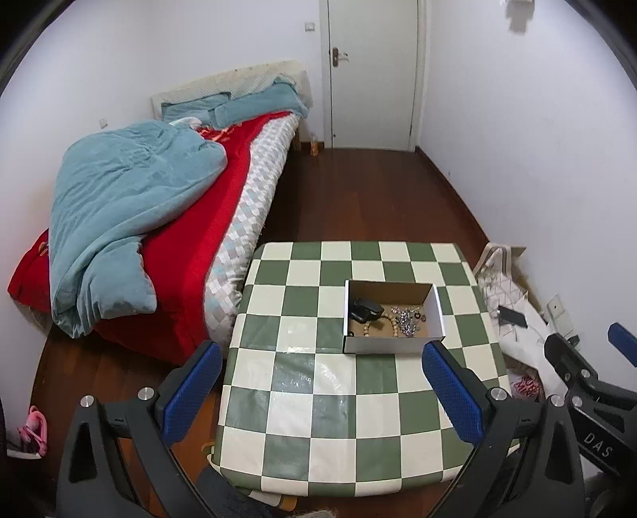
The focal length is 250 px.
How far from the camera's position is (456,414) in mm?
71

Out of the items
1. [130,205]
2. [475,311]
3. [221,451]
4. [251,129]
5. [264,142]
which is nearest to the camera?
[221,451]

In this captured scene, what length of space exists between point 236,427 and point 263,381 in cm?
10.3

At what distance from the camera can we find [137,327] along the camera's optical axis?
0.55 metres

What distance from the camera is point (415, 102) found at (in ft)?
5.90

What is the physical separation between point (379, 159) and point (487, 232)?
1264 mm

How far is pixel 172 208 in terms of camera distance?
0.63m

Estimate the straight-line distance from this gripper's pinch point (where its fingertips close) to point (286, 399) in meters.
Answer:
0.32

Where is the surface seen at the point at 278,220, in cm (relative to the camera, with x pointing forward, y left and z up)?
(144.7, 25.2, 30.2)

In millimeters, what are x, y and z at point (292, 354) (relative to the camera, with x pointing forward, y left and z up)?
(444, 53, -159)

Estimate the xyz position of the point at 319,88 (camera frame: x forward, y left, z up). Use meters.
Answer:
(1.769, 0.006, 1.645)

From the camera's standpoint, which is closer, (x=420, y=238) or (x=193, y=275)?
(x=193, y=275)

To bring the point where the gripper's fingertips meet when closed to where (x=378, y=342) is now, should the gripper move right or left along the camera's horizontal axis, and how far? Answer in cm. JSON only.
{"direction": "right", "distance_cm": 9.9}

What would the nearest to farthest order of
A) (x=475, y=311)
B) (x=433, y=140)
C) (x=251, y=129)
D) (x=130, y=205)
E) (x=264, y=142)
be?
(x=475, y=311) → (x=130, y=205) → (x=264, y=142) → (x=251, y=129) → (x=433, y=140)

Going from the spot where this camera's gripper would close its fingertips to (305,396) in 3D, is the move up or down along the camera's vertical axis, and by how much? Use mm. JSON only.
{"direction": "down", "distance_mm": 186}

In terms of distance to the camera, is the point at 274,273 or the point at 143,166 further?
the point at 143,166

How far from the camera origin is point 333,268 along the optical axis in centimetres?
58.4

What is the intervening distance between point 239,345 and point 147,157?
88.3 cm

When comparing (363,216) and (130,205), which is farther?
(363,216)

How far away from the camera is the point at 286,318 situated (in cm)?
49.7

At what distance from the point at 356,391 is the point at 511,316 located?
74.2 centimetres

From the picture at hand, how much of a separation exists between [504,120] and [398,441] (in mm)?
1458

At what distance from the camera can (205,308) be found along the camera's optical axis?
51.3 cm

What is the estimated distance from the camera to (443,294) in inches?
20.49

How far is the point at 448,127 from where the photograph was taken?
1465mm

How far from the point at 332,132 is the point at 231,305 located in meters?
2.15

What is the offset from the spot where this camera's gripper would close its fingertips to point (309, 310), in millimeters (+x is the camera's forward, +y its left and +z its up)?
(379, 24, -49)
